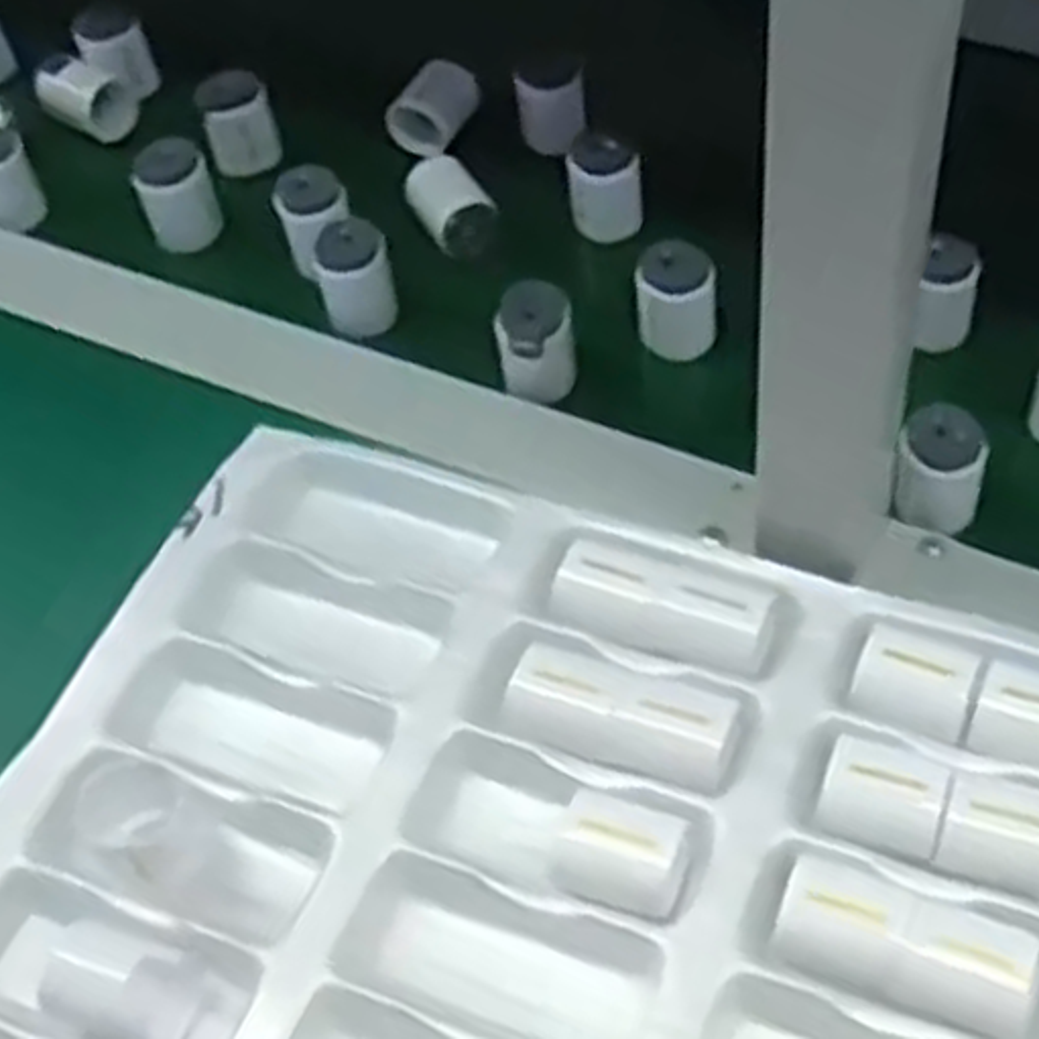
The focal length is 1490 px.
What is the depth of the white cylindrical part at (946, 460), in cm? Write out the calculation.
Edge pixels: (944, 402), (945, 534)
True span ≈ 4.8 cm
Span in pixels = √((945 - 944)² + (534 - 402)²) = 132 px
Depth = focal length × true span / span in pixels = 1490 × 4.8 / 132 = 54.2 cm
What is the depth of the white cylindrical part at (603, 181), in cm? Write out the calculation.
Edge pixels: (597, 131), (609, 245)
True span ≈ 5.0 cm
Span in pixels = √((609 - 597)² + (245 - 131)²) = 115 px
Depth = focal length × true span / span in pixels = 1490 × 5.0 / 115 = 64.8 cm
